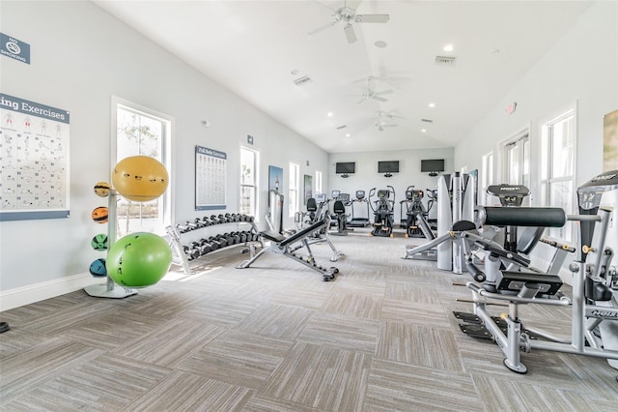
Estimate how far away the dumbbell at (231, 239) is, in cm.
531.1
